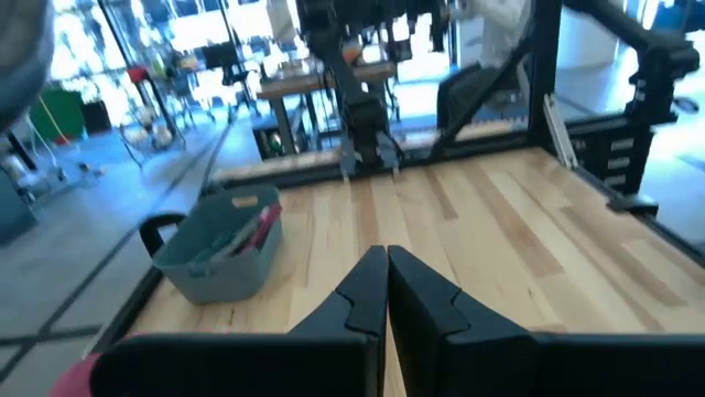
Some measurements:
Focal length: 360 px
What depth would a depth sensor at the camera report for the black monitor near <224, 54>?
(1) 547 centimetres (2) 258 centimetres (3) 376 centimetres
3
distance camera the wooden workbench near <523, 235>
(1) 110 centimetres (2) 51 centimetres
2
